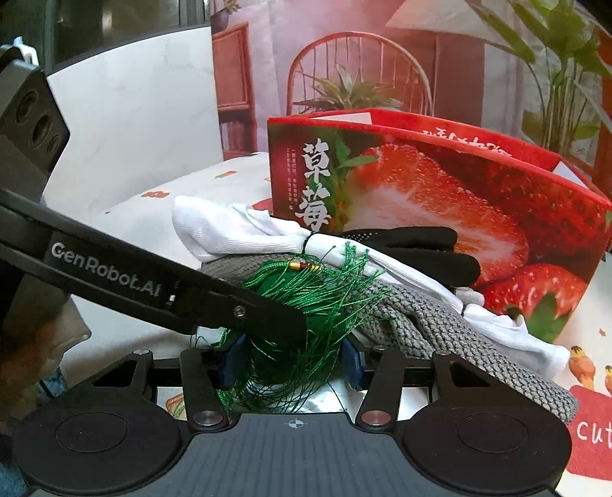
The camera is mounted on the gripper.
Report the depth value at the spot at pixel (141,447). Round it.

Estimated at 4 cm.

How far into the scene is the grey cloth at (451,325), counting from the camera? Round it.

Close to 12 cm.

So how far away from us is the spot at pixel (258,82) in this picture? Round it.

73 cm or so.

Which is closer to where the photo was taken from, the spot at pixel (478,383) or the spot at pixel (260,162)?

The spot at pixel (478,383) is closer to the camera.

